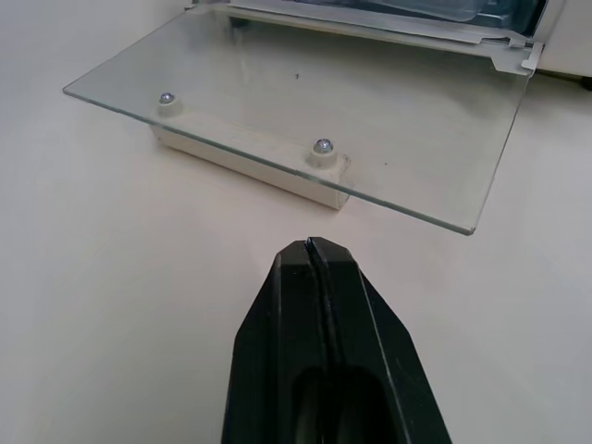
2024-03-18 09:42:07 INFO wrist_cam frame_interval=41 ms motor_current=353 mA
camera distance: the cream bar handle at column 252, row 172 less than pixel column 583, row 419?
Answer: no
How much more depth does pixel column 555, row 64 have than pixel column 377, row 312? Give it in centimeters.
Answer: 13.4 cm
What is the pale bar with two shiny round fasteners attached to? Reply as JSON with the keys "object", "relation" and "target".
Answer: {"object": "pale bar", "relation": "attached to", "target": "glass panel"}
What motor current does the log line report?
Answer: 353 mA
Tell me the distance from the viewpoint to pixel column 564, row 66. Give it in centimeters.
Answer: 19.9 cm
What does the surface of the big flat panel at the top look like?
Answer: It is smooth and see-through, with a few small dark specks on it.
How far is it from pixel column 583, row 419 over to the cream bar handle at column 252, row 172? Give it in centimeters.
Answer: 15.8 cm
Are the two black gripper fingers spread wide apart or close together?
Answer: Close together
